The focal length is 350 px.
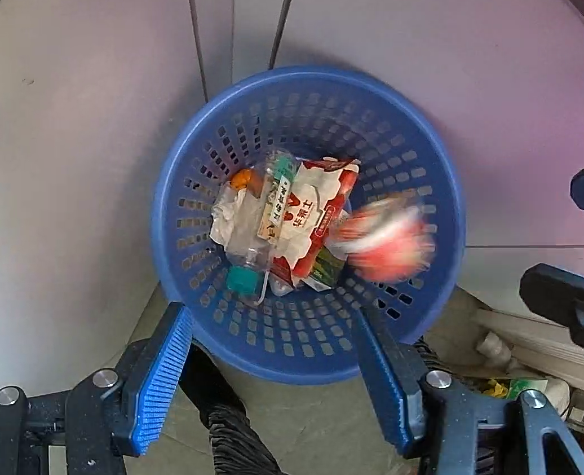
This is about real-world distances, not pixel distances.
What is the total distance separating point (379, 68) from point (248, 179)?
9.20 inches

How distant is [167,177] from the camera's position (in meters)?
0.241

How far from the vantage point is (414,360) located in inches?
3.52

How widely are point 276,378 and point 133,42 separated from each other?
0.247m

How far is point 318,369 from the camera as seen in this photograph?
10.59 inches

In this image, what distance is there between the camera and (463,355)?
93.5 cm

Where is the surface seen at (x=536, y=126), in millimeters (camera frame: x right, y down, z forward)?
(175, -76, 193)

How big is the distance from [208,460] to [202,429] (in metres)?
0.105

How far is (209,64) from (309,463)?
3.200 feet

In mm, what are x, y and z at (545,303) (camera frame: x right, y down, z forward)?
(80, 21, 86)

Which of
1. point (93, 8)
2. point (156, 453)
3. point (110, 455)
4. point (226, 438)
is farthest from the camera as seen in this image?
point (156, 453)

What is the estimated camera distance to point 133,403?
0.069 meters

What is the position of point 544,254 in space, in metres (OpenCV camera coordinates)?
(0.327, 0.025, 0.363)

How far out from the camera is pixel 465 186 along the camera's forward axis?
1.116 ft

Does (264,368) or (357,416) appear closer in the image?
(264,368)

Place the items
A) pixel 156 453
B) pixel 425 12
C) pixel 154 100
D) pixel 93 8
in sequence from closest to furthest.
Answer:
pixel 93 8
pixel 425 12
pixel 154 100
pixel 156 453

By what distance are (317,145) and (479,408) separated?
0.371 metres

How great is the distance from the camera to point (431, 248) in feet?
0.998

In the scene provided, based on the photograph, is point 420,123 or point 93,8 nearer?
point 93,8

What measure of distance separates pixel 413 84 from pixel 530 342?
0.838 meters

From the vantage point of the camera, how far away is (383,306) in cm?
33.7

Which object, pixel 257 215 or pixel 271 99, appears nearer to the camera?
pixel 271 99

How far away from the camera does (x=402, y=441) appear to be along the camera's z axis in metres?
0.067
